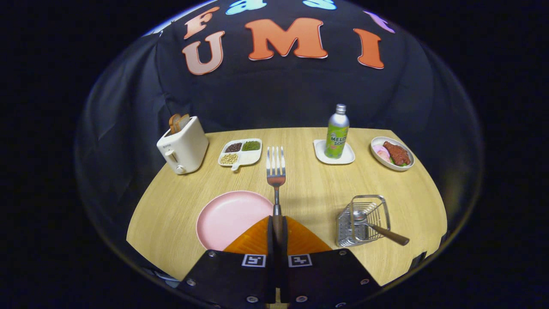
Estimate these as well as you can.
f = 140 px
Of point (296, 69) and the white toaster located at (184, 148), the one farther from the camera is point (296, 69).
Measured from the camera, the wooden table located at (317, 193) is 13.9 inches away.
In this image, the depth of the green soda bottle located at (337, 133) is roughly 14.7 inches.
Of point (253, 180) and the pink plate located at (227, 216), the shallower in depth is the pink plate located at (227, 216).
